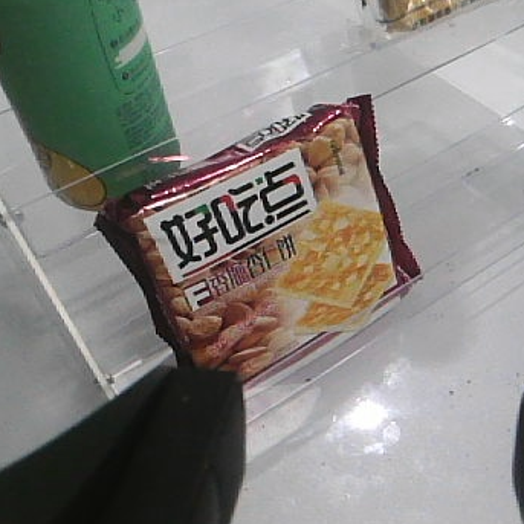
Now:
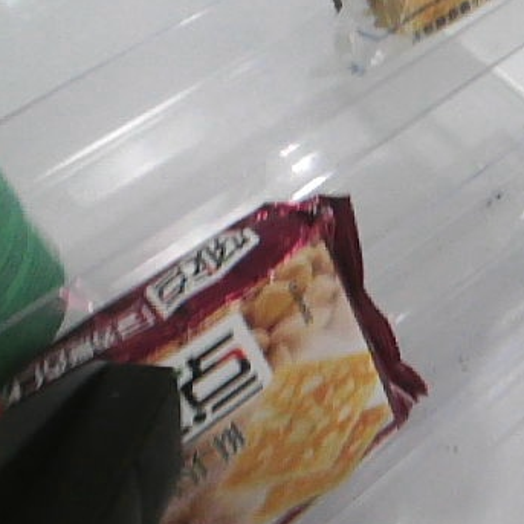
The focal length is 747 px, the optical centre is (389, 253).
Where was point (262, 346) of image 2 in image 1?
[311, 178]
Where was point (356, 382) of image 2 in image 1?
[371, 236]
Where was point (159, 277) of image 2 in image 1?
[244, 139]
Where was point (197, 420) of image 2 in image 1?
[267, 221]
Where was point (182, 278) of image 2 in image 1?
[261, 136]
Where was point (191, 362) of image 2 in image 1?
[267, 174]
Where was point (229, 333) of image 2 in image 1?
[291, 162]
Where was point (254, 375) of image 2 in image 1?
[305, 199]
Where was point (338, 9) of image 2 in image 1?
[363, 7]
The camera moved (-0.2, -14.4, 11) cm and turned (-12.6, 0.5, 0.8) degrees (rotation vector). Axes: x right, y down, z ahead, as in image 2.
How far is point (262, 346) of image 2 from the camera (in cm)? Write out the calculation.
Same point in image 1: (311, 178)
Lens distortion: small
With the camera's turn undone = (311, 178) rotated by (12.6, -0.5, -0.8) degrees = (298, 7)
Shift in y = 7 - 346 = -339 px
Pixels from centre = 7 - 253 = -246 px
Depth = (focal length * move down - pixels from centre * move ahead) / shift = (747 * (-14.4) - (-246) * 11) / (-339) = (-10756.8 - (-2706)) / (-339) = -8050.8 / (-339) = 23.7 cm
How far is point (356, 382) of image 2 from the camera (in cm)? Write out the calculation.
Same point in image 1: (371, 236)
Lens distortion: small
With the camera's turn undone = (371, 236) rotated by (12.6, -0.5, -0.8) degrees = (362, 68)
Shift in y = 68 - 382 = -314 px
Pixels from centre = 68 - 253 = -185 px
Depth = (focal length * move down - pixels from centre * move ahead) / shift = (747 * (-14.4) - (-185) * 11) / (-314) = (-10756.8 - (-2035)) / (-314) = -8721.8 / (-314) = 27.8 cm
